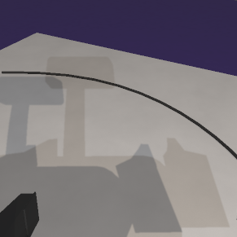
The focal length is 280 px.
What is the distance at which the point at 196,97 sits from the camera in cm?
38.2

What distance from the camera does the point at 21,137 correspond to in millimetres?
318

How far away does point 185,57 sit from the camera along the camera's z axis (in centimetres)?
269.6

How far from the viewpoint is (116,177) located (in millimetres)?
269

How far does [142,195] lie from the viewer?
0.251 m

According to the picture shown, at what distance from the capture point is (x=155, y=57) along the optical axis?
2699 mm

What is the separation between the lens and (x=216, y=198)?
0.247m

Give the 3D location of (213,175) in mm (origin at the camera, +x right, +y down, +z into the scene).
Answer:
(92, 55, 269)

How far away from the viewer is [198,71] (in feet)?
1.451

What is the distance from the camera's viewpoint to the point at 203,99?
1.237 ft
